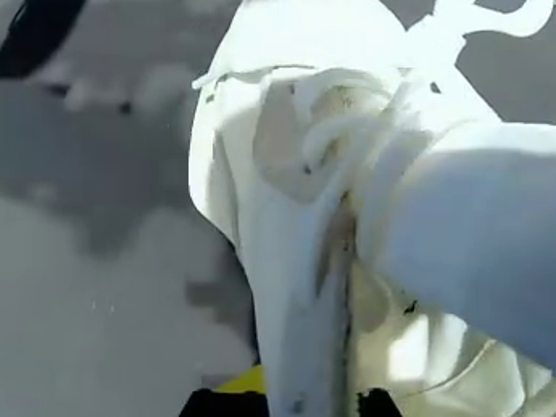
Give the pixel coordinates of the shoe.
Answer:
[527, 237]

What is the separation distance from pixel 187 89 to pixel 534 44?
1.000ft

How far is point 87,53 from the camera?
0.793 feet

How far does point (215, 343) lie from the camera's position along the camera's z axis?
0.204 meters

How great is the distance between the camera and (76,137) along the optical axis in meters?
0.231

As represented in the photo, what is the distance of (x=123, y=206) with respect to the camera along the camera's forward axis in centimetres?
22.0

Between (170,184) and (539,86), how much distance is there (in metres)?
0.307

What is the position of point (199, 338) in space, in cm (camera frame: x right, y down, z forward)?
(-5.2, 8.3, 20.5)

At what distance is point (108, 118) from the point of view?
0.231 metres

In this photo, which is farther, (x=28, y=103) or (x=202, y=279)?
(x=28, y=103)

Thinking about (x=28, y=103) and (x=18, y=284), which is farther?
(x=28, y=103)

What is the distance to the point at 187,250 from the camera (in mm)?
214

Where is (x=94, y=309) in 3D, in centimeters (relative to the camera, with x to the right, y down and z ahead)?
(-13.3, 6.9, 21.2)

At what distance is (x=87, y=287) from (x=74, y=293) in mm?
14

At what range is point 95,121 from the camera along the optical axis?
0.231 meters

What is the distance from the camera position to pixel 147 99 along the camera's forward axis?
0.755ft

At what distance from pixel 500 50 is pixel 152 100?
0.927 ft
